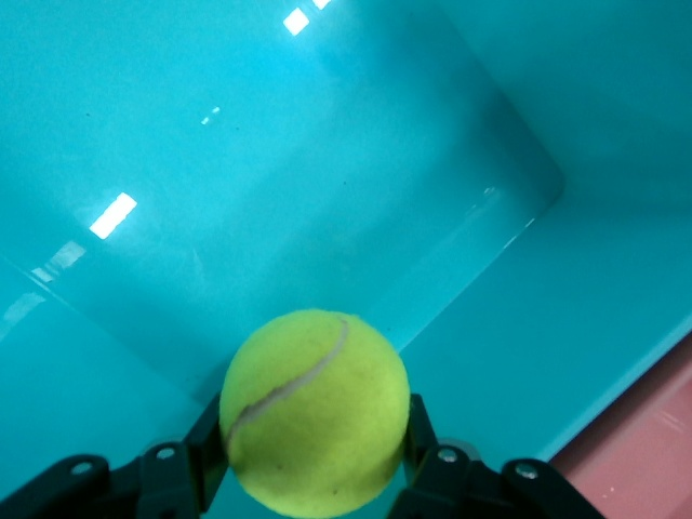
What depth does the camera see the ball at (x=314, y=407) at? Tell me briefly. It's about 11.8 cm away.
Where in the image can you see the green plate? I don't see the green plate anywhere in the frame.
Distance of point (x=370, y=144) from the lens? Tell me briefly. I'd say 20.9 cm.
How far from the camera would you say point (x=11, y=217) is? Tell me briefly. That's 18.9 cm.
